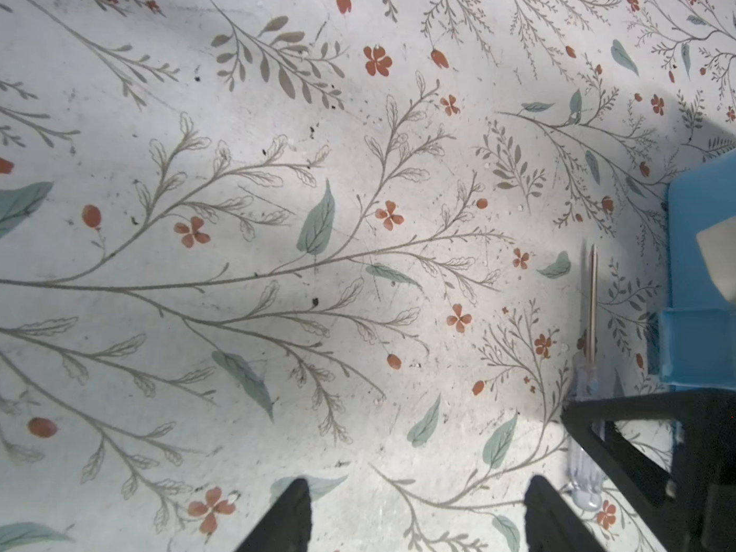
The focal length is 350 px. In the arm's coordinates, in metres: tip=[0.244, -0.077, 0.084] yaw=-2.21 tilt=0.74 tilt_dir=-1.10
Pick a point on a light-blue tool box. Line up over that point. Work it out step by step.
Light-blue tool box: at (726, 346)
Spot straight below the gripper: (353, 443)
Gap right in the picture ≈ 0.216 m
Gap up in the picture ≈ 0.043 m
Picture right, in the arm's axes = (cos(yaw), sin(yaw)) = (cos(-2.21), sin(-2.21)) = (-0.597, -0.803)
Picture up, in the arm's axes = (-sin(yaw), cos(yaw)) = (0.803, -0.597)
Move = gap right × picture right + gap up × picture up = 0.216 × (-0.597, -0.803) + 0.043 × (0.803, -0.597) = (-0.094, -0.199) m
New position = tip + move = (0.244, -0.077) + (-0.094, -0.199) = (0.150, -0.276) m
Distance to move = √((-0.094)² + (-0.199)²) = 0.220 m
Lined up before moving (within 0.02 m)? 0.220 ≥ 0.02, so no
